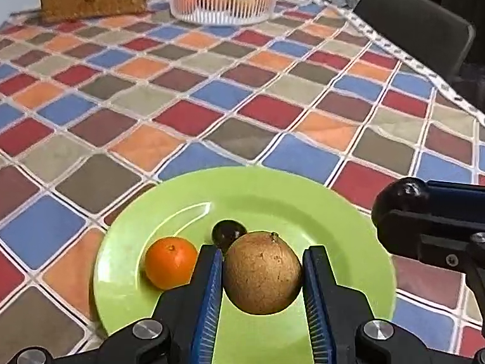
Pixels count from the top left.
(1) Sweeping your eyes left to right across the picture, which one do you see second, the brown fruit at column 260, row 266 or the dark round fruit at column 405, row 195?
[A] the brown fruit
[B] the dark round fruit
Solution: B
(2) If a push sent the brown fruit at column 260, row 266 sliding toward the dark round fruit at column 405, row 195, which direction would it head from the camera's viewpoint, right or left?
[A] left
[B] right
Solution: B
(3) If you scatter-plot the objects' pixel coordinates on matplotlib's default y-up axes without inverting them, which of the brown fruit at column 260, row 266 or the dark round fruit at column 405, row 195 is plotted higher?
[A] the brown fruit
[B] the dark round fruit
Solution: A
